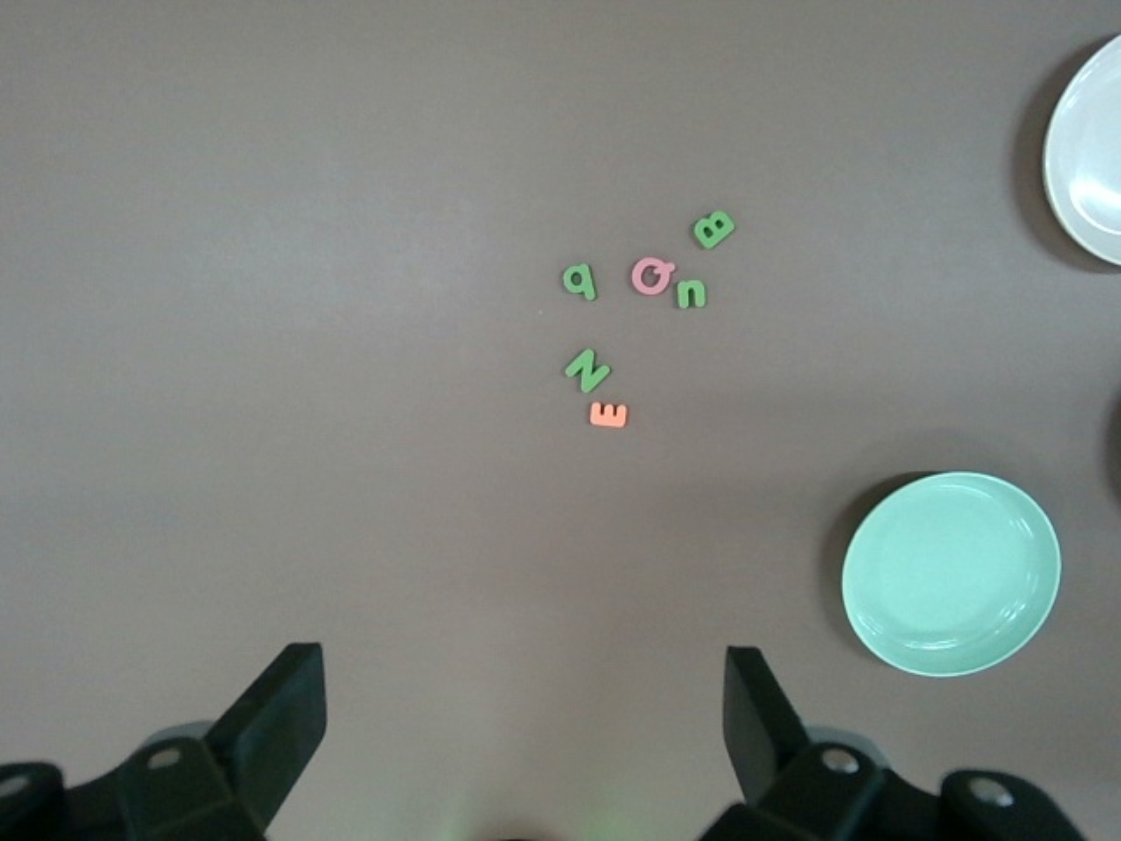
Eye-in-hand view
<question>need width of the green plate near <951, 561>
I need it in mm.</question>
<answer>197 mm</answer>
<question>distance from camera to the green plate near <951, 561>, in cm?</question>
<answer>64.1 cm</answer>
